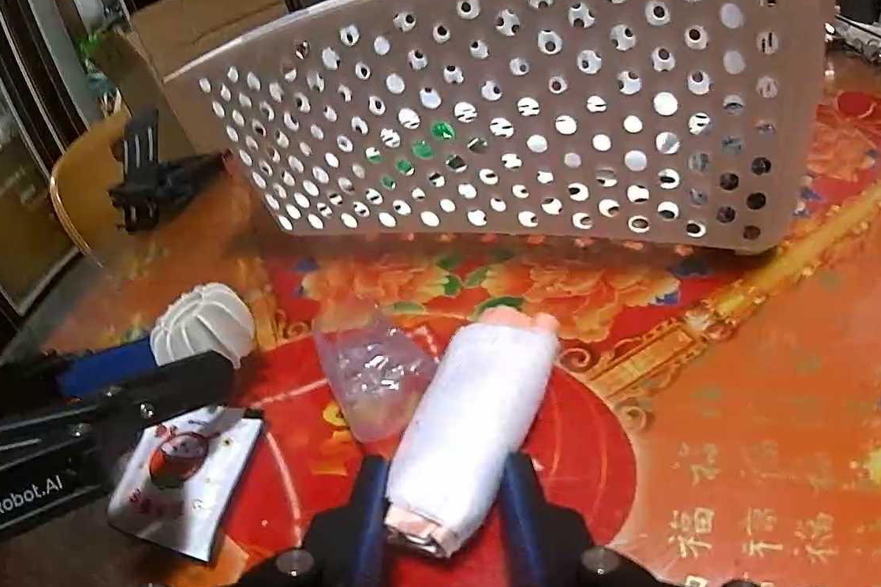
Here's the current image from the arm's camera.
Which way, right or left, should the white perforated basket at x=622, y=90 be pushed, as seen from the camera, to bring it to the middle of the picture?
left
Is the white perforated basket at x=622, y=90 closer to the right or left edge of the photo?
right
